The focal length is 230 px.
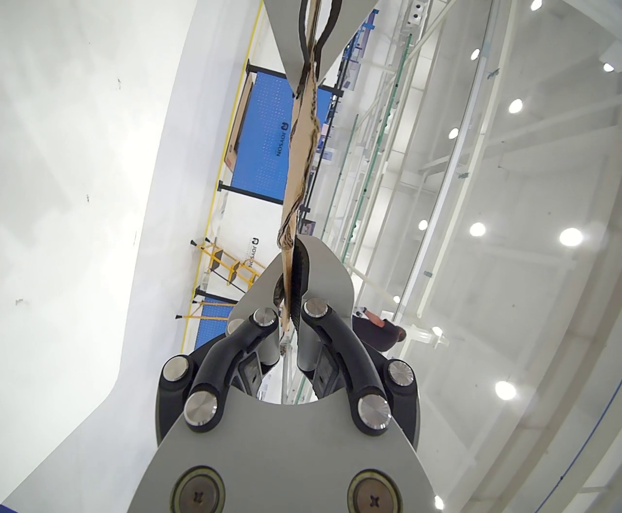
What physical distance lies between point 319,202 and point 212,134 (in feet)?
10.460

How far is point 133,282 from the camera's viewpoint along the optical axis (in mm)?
1616

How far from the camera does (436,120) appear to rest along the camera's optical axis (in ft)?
14.224

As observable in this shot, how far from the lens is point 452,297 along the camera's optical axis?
3.863 meters

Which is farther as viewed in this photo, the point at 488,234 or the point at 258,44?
the point at 488,234

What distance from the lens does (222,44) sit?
186.3 centimetres

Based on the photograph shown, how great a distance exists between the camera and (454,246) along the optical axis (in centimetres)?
388.5

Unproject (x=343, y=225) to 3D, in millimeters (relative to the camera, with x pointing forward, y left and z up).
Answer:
(5163, -1004, 538)

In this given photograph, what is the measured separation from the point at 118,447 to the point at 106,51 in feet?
9.164

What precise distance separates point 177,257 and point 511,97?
4.923 meters

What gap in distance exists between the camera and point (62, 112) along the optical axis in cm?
26.0

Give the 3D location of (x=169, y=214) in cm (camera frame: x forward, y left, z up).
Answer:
(185.7, 101.6, 27.6)

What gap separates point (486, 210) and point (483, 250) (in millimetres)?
632

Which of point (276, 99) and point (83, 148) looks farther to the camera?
point (276, 99)

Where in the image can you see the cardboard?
[302,146]

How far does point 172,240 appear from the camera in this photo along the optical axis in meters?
2.003

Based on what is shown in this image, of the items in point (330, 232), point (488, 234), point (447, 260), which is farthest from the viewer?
point (330, 232)

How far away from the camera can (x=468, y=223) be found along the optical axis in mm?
3676
